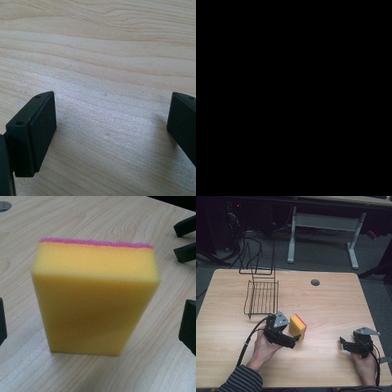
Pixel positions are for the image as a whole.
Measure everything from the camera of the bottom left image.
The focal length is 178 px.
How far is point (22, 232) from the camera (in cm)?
30.2
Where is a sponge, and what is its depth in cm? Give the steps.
Location: (97, 298)
Edge pixels: (36, 294), (150, 300)
Apparent size = √((150 - 36)² + (300 - 294)²) = 114 px
Physical size ≈ 6.7 cm
Depth = focal length × physical size / apparent size = 178 × 6.7 / 114 = 10.5 cm
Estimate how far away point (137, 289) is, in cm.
9.7
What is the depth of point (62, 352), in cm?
17.3
